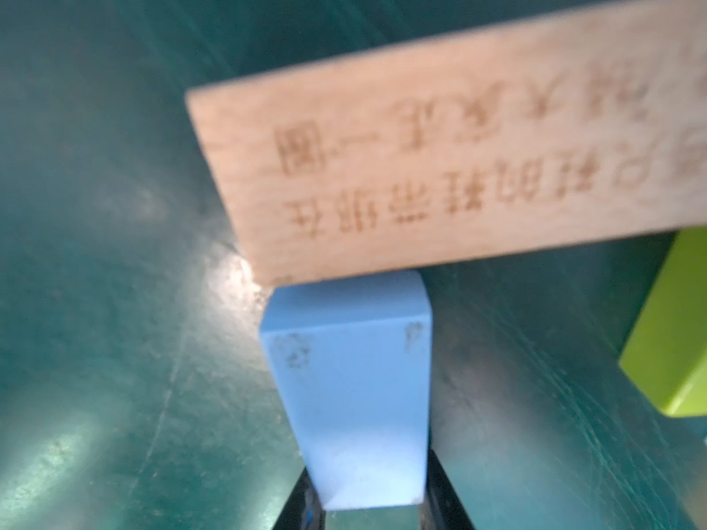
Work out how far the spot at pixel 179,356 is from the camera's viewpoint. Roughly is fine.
8 cm
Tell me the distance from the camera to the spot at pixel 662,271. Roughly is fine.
6 cm
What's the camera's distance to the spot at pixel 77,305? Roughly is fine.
7 cm
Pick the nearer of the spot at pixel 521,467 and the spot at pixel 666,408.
the spot at pixel 666,408
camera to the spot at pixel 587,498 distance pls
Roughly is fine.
10 cm
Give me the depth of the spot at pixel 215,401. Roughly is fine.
8 cm
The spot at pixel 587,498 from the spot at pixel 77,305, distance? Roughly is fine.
17 cm
